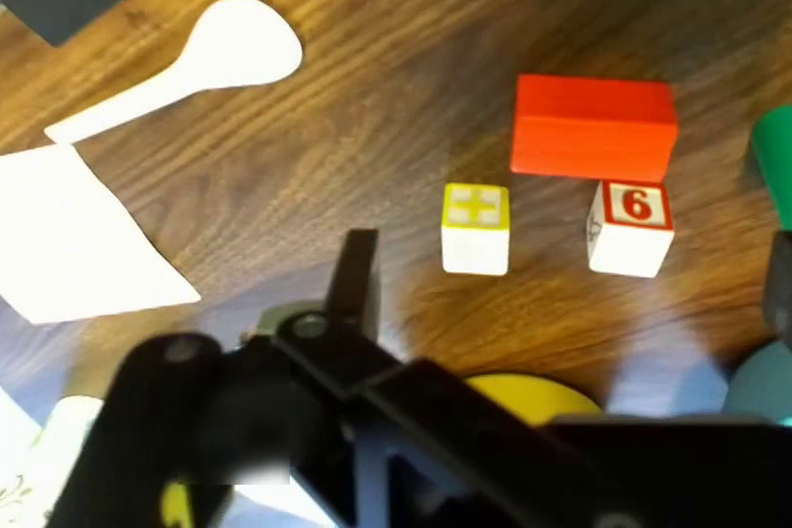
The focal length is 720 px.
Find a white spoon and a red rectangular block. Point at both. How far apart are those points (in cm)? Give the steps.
White spoon: at (245, 52), depth ≈ 28.4 cm
Red rectangular block: at (594, 123), depth ≈ 26.6 cm
Difference in the image plane ≈ 13.7 cm
Depth difference = 28.4 - 26.6 = 1.8 cm
Total distance = √(difference in the image plane² + depth difference²) = √(13.7² + 1.8²) = 13.8 cm
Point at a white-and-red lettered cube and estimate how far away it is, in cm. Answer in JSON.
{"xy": [629, 219], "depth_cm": 30.6}
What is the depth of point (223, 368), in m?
0.108
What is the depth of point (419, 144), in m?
0.321
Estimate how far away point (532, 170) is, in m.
0.285
